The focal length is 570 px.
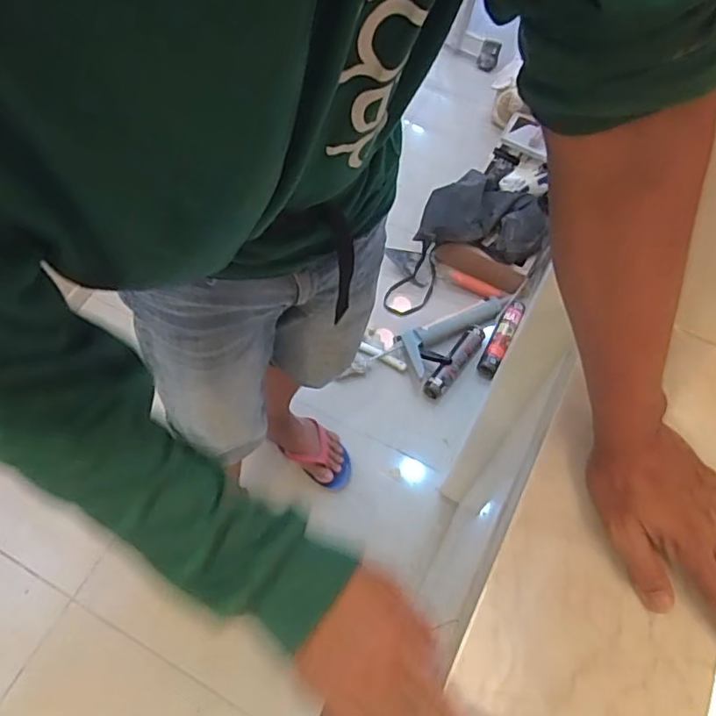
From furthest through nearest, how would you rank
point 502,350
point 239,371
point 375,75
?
point 502,350
point 239,371
point 375,75

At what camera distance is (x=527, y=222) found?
1.410 meters

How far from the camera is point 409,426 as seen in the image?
1.355 metres

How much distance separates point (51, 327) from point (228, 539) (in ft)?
0.561

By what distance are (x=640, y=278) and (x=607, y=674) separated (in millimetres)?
276

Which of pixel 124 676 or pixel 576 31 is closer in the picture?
pixel 576 31

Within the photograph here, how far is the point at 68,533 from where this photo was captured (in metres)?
1.237

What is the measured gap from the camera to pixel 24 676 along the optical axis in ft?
3.583

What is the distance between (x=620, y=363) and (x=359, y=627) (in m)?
0.255

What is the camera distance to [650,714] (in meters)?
0.389

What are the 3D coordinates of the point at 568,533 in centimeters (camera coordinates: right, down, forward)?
(16.3, 13.7, 44.3)

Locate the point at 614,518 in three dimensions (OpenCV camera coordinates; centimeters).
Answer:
(19.0, 11.8, 42.1)

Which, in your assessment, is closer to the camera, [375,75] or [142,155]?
[142,155]

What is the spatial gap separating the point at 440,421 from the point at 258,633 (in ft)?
1.972

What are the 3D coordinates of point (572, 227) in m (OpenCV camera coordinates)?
(0.132, -0.080, 0.352)

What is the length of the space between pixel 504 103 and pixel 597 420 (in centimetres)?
149.5

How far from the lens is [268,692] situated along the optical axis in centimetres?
109.7

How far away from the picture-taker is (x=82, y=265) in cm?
32.8

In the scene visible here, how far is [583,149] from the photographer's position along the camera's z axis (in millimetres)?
325

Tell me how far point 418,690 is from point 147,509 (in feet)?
0.696

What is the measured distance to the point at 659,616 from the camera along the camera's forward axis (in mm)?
414

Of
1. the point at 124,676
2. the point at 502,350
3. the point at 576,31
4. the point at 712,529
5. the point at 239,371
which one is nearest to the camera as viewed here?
the point at 576,31

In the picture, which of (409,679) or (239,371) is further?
(239,371)
